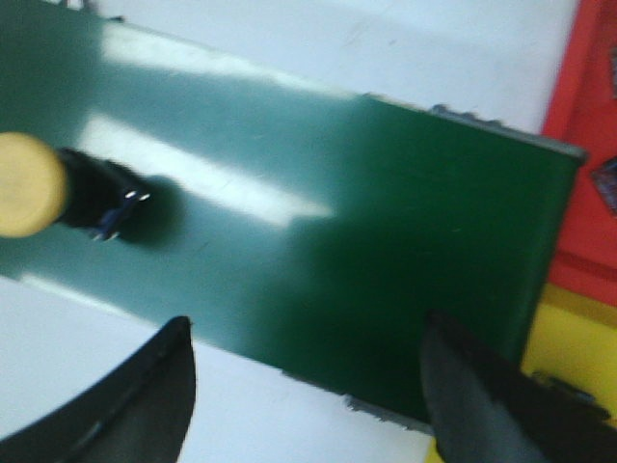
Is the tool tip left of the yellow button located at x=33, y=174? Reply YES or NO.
NO

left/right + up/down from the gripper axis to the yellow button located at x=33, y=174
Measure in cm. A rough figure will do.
10cm left, then 3cm up

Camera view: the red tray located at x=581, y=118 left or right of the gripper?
right

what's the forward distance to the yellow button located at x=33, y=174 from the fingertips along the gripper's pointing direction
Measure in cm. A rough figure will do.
about 6cm

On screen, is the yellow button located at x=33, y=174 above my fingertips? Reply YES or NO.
YES

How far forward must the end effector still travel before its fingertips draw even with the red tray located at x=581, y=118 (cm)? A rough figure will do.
about 20cm

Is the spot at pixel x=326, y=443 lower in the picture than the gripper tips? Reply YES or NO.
YES

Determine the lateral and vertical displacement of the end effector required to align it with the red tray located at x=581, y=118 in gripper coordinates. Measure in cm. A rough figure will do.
17cm right, then 3cm up

